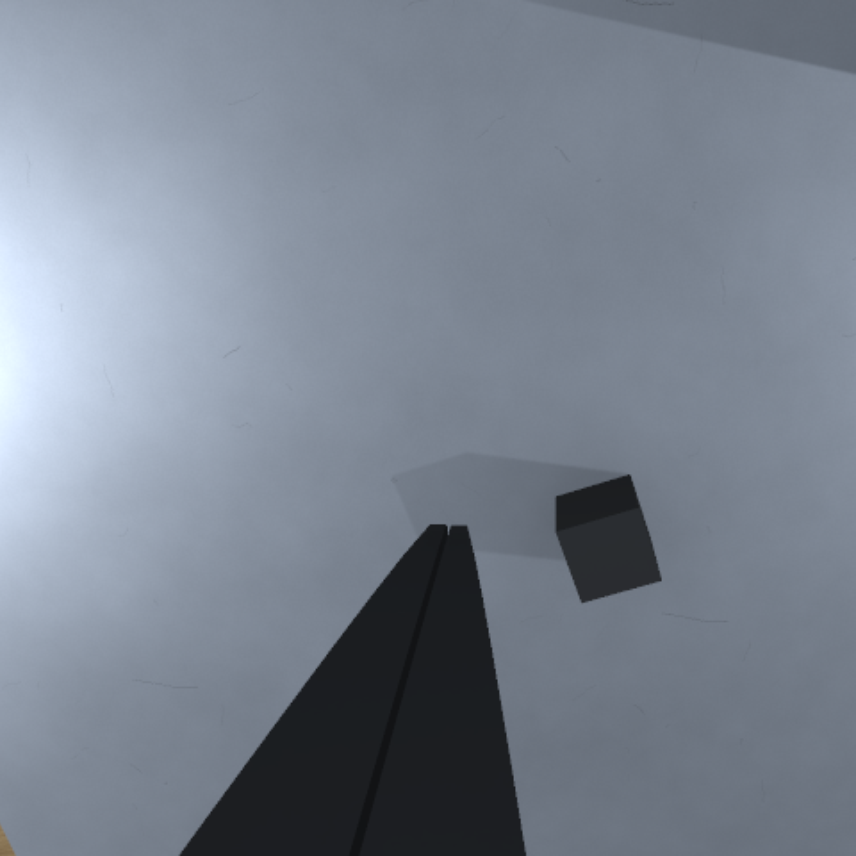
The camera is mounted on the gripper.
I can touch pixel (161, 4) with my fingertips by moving 3.9 inches to the left, 4.1 inches up and 5.8 inches forward.
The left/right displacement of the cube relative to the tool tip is 1.5 inches to the right.
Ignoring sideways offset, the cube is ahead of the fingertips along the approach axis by 4.3 inches.
